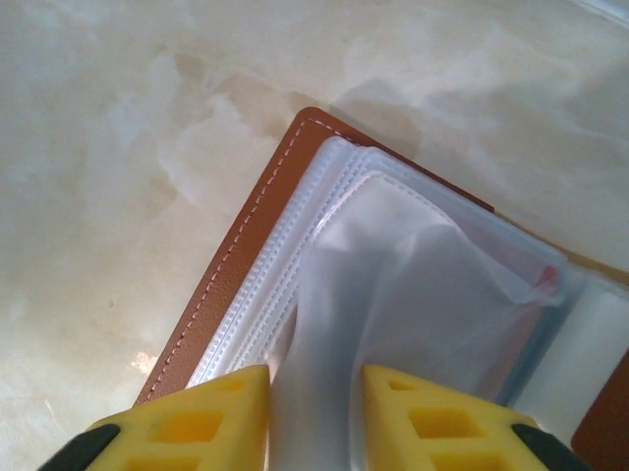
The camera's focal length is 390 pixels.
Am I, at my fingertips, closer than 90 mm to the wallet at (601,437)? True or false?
True

